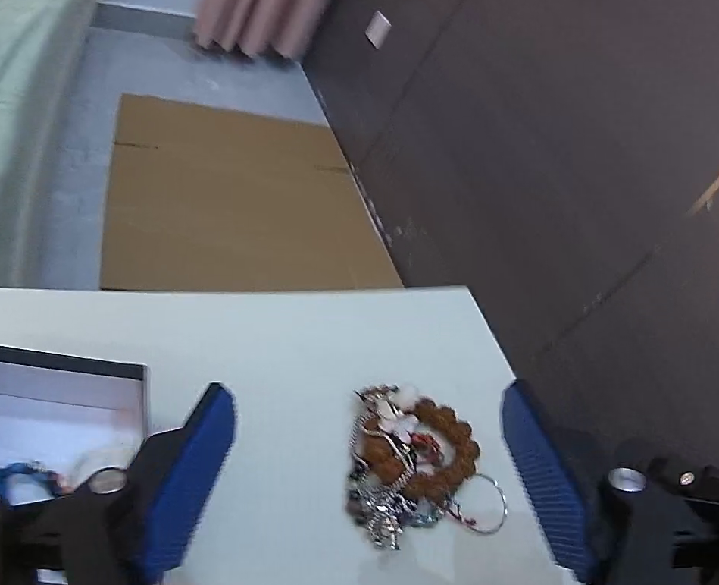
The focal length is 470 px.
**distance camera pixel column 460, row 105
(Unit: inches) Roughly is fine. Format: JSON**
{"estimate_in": 39}

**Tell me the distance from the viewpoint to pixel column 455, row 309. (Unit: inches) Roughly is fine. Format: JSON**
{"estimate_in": 18}

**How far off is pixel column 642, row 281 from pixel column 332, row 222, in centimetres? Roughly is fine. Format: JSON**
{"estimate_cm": 77}

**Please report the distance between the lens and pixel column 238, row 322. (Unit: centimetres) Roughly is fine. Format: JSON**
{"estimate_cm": 34}

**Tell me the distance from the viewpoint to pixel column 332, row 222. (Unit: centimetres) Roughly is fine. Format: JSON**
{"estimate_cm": 119}

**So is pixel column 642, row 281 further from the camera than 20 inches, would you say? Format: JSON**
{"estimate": true}

